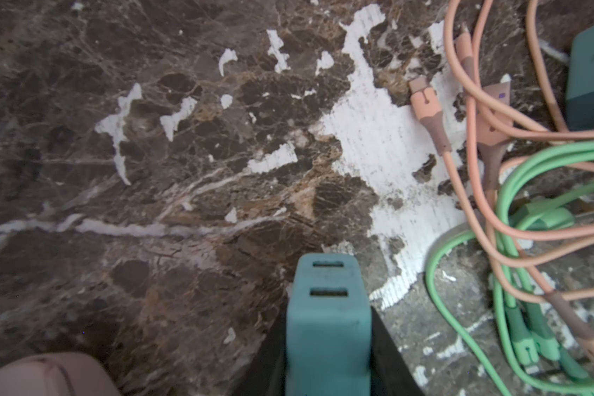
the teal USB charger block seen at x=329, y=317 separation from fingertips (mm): 30
